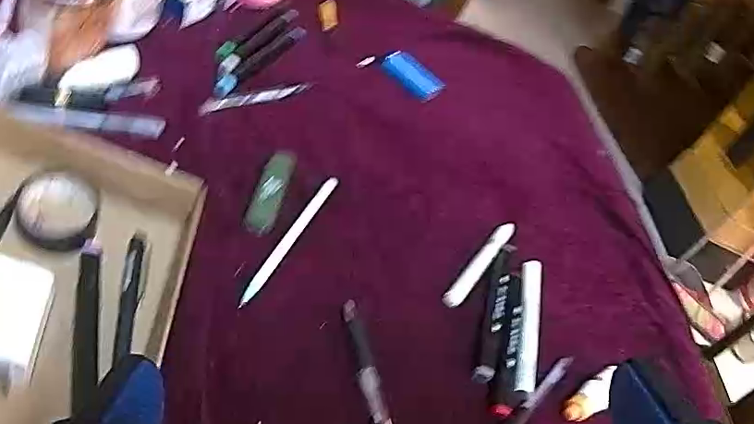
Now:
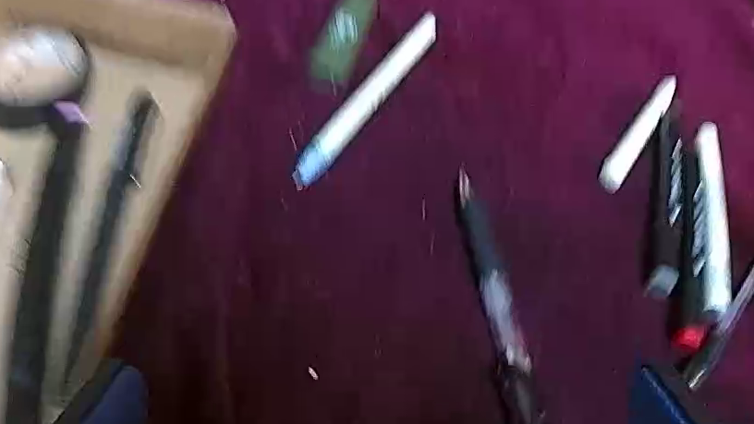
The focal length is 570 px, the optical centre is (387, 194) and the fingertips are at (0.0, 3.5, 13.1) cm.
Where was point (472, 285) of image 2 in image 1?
[353, 374]
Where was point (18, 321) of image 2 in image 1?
[71, 395]
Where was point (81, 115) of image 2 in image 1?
[98, 248]
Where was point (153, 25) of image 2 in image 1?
[142, 181]
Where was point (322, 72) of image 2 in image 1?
[255, 223]
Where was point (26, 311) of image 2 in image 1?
[76, 387]
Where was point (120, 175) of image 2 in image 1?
[127, 294]
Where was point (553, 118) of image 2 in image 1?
[417, 255]
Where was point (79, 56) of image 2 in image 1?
[92, 202]
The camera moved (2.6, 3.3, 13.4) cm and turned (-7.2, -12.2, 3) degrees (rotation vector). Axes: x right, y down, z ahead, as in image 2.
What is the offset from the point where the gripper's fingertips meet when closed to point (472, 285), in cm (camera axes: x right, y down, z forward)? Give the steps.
Same point in image 1: (353, 374)
Lens distortion: too large to triangulate
Depth ≈ 23.7 cm
Right of the camera = (x - centre x) * depth / focal length = (472 - 387) * 23.7 / 570 = 3.5 cm
Down from the camera = (y - centre y) * depth / focal length = (285 - 194) * 23.7 / 570 = 3.8 cm
From the fingertips = (right, down, depth) - fingertips = (3.5, 3.8, 23.7) - (0.0, 3.5, 13.1) = (3.5, 0.3, 10.6) cm
If I closed now, would that point be between the fingertips? no
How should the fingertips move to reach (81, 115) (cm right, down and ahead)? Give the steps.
Same point in image 1: (98, 248)
Lens distortion: large, but it has little effect on this depth
With the camera's turn undone = (98, 248) rotated by (7.2, 12.2, -3) degrees = (240, 185)
Disparity in x = 240 - 81 = 159 px
Pixels from centre = 240 - 387 = -147 px
Depth = (focal length * move right - pixels from centre * move ahead) / disparity = (570 * 2.6 - (-147) * 13.4) / 159 = (1482 - (-1969.8)) / 159 = 3451.8 / 159 = 21.7 cm
Right of the camera ≈ -13.1 cm
Down from the camera ≈ -3.4 cm
From the fingertips = (right, down, depth) - fingertips = (-13.1, -3.4, 21.7) - (0.0, 3.5, 13.1) = (-13.1, -6.9, 8.6) cm
If I closed now, would that point be between the fingertips? no
